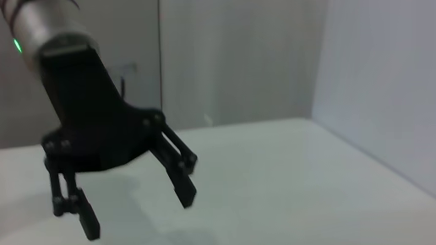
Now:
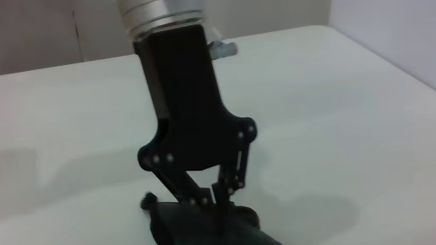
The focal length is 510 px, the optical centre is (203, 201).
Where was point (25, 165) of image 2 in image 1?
[14, 236]
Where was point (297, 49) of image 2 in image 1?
[281, 139]
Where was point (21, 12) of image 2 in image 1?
[23, 92]
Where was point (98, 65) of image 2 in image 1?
hidden
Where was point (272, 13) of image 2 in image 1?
[260, 105]
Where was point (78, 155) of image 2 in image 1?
[66, 229]
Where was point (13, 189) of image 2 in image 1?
out of view
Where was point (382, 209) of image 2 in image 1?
out of view
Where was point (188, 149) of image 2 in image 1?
moved
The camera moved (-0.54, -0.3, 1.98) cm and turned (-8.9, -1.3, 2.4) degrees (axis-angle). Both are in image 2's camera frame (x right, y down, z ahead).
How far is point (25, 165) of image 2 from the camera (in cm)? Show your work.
In image 1: (14, 236)
Lens distortion: small
With the camera's turn undone = (14, 236) rotated by (8.9, 1.3, -2.4) degrees = (27, 164)
Shift in x = 27 - 25 = 2 px, too small to triangulate
Depth by eye: about 52.8 cm
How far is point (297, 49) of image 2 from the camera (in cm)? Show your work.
In image 1: (281, 139)
Lens distortion: small
With the camera's turn undone = (281, 139) rotated by (8.9, 1.3, -2.4) degrees = (291, 52)
Shift in x = 291 - 297 = -6 px, too small to triangulate
Depth by eye: about 76.7 cm
